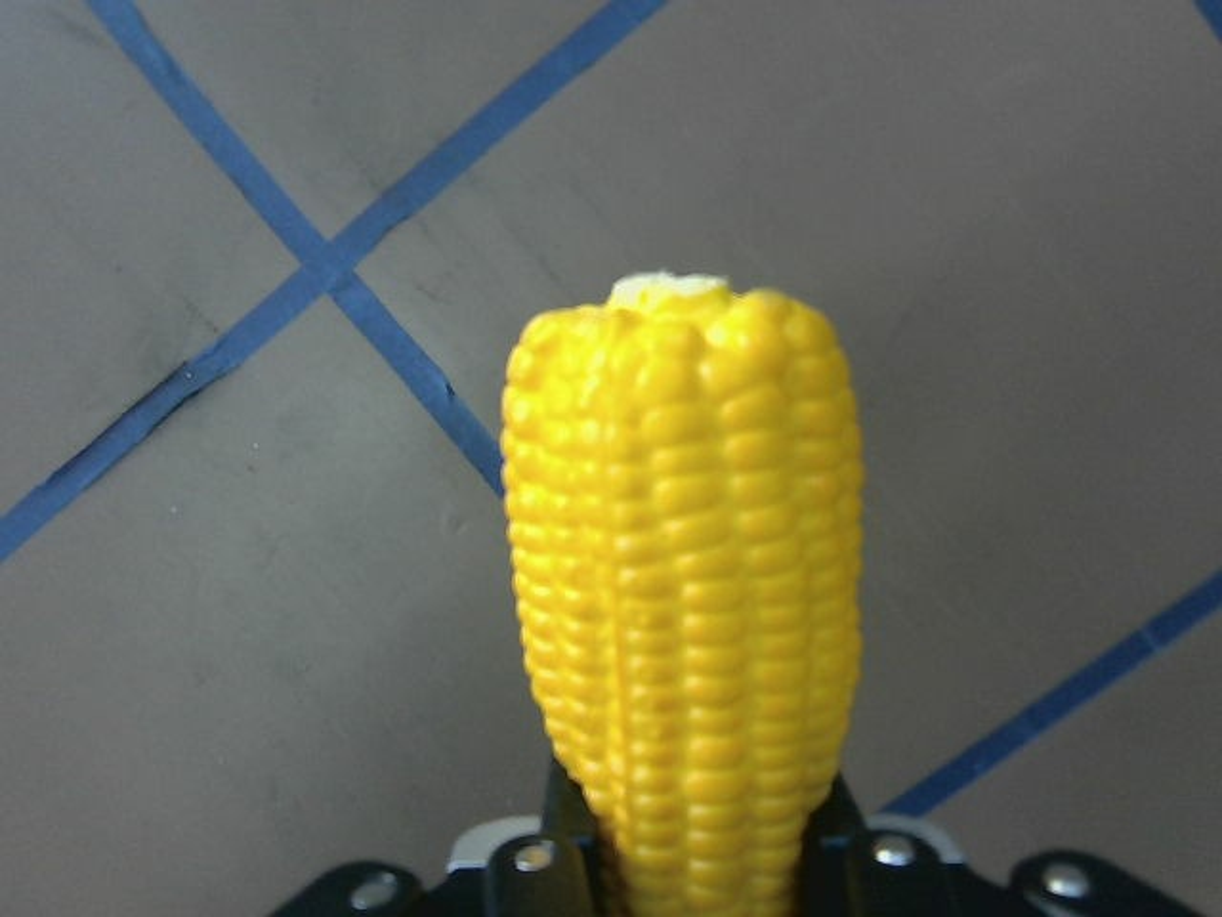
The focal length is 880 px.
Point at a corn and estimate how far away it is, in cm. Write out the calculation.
Location: (678, 612)
Endpoints: (516, 597), (858, 597)
Apparent span = 858 - 516 = 342 px
Physical span ~ 4.7 cm
Distance = focal length * physical span / apparent span = 880 * 4.7 / 342 = 12.1 cm
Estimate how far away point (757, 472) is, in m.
0.11
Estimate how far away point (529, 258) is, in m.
0.25
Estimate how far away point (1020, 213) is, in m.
0.25
